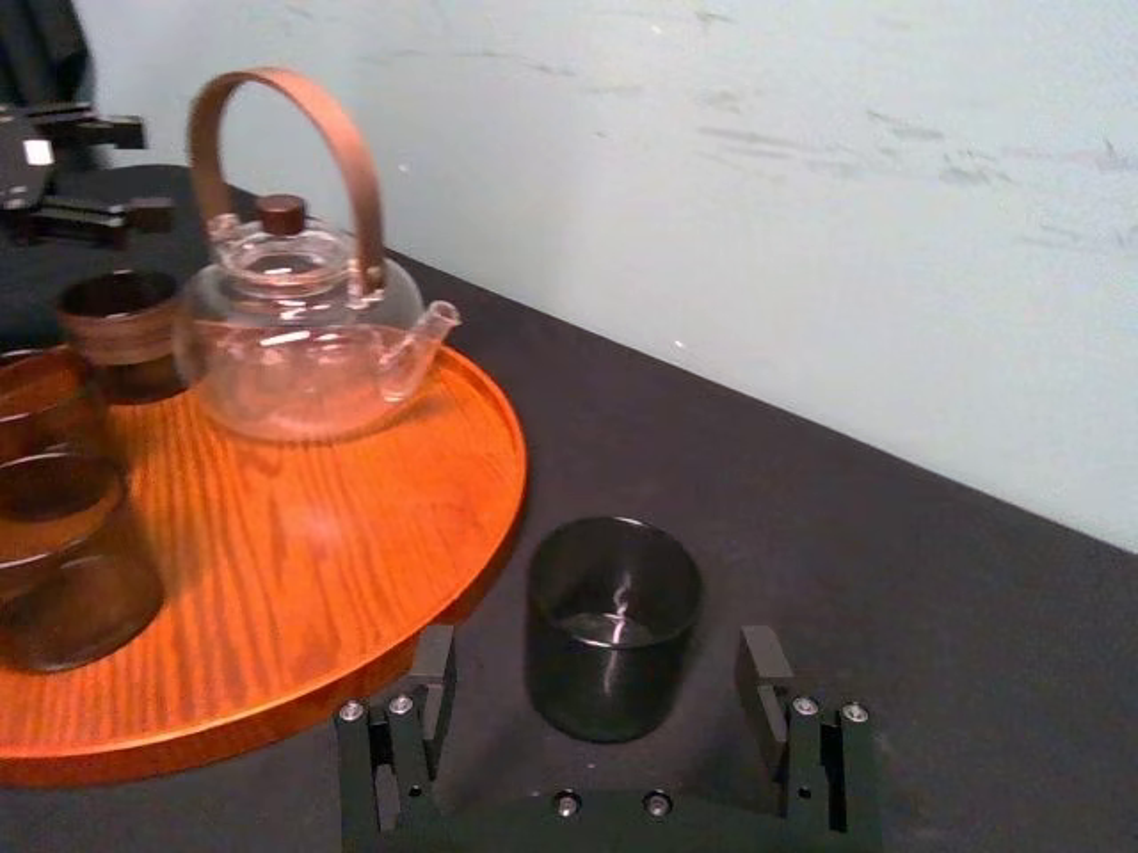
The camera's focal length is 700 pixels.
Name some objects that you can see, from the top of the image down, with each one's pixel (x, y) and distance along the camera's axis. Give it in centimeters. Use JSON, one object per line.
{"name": "brown glass cup", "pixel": [121, 320], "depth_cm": 38.4}
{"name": "glass teapot", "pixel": [297, 327], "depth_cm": 36.5}
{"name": "brown glass cup", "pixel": [50, 398], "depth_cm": 36.5}
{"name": "brown glass cup", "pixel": [79, 580], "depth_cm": 25.0}
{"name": "round wooden tray", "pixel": [301, 581], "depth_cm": 31.4}
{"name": "black glass cup", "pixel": [614, 603], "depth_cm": 30.7}

